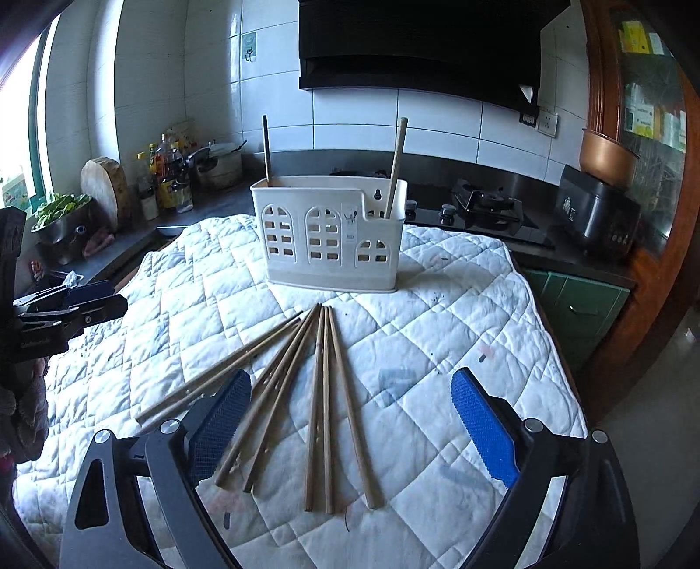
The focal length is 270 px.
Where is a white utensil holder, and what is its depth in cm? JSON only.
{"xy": [322, 230], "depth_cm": 32.4}
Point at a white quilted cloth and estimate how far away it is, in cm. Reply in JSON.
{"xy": [200, 297], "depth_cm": 36.1}
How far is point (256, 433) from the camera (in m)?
0.207
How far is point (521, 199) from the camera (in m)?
0.903
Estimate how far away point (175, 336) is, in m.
0.297
